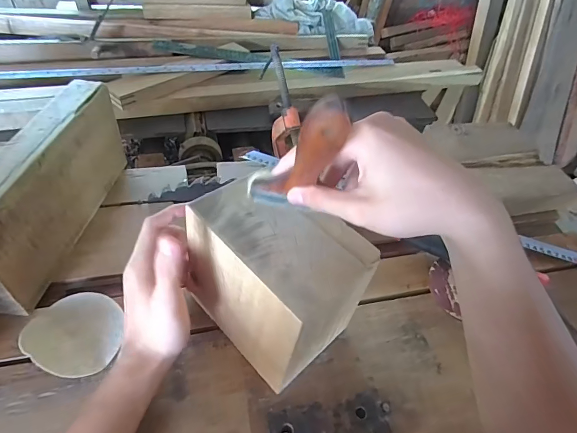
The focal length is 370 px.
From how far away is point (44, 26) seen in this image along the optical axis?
960mm

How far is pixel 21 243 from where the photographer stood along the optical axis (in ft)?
1.193

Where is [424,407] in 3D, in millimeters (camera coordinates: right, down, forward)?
(135, 188, 368)

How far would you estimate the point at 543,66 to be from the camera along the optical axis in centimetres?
201.2

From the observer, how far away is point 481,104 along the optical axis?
228.2 centimetres

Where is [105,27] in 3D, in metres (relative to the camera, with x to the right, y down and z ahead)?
(-0.474, -0.487, 0.962)

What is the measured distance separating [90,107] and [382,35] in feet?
8.465

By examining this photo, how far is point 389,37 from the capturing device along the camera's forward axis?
101.93 inches

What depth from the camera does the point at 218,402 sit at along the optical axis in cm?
35.3

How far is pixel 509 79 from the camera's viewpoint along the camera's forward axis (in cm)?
214.8

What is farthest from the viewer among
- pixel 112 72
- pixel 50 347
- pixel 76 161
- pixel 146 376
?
pixel 112 72

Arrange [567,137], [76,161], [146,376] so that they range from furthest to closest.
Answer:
[567,137] → [76,161] → [146,376]

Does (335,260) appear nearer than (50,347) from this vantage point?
Yes

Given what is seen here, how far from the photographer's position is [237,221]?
322 millimetres

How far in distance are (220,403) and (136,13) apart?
1.033m

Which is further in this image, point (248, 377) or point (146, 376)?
point (248, 377)

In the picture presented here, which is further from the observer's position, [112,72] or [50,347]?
[112,72]

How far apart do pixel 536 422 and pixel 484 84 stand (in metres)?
2.425

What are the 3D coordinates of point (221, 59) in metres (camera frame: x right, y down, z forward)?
(-0.157, -0.368, 0.872)

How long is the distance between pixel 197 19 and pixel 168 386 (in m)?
1.017

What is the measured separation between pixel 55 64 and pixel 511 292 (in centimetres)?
103.7

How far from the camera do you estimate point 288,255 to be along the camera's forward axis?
1.001ft

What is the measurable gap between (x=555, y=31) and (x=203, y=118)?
207.7 centimetres
